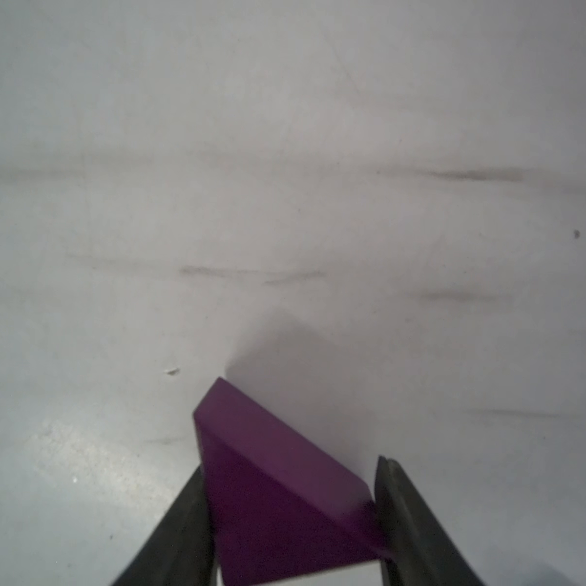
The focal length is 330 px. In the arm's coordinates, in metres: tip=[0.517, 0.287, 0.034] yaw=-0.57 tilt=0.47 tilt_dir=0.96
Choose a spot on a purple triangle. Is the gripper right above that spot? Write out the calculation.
Purple triangle: pixel (272, 487)
Spot straight below the gripper: (305, 480)
Error right in the picture ≈ -0.008 m
Error up in the picture ≈ 0.009 m (measured in the arm's xy plane; from this camera angle, the point appears below the landing spot)
Picture right, in the arm's axes = (cos(yaw), sin(yaw)) = (cos(-0.57), sin(-0.57)) = (0.842, -0.540)
Picture up, in the arm's axes = (-sin(yaw), cos(yaw)) = (0.540, 0.842)
Move = error right · picture right + error up · picture up = -0.008 · (0.842, -0.540) + 0.009 · (0.540, 0.842) = (-0.002, 0.012) m
New position = tip + move = (0.517, 0.287) + (-0.002, 0.012) = (0.515, 0.299) m
Length of the move = √((-0.002)² + 0.012²) = 0.012 m
Lined up (within 0.02 m)? 0.012 < 0.02, so yes
